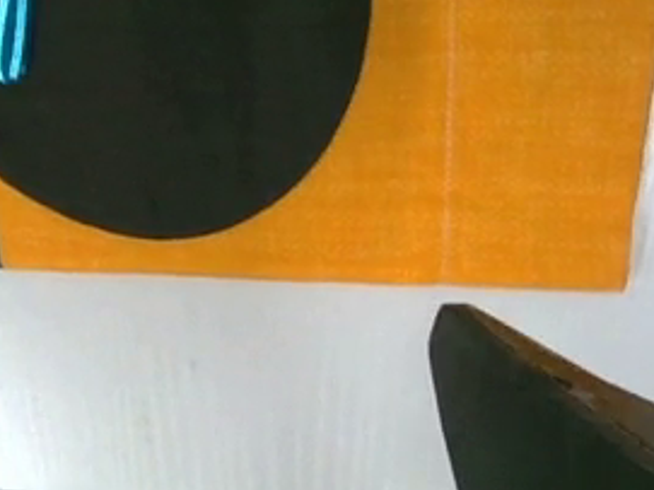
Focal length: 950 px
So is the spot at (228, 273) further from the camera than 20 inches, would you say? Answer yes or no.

No

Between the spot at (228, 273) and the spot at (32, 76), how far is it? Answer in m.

Estimated: 0.076 meters.

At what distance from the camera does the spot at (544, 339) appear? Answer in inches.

Looks like 10.6 inches.

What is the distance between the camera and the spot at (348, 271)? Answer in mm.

It's 262 millimeters away.

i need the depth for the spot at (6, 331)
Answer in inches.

Roughly 11.1 inches.

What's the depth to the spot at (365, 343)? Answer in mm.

Roughly 275 millimeters from the viewpoint.

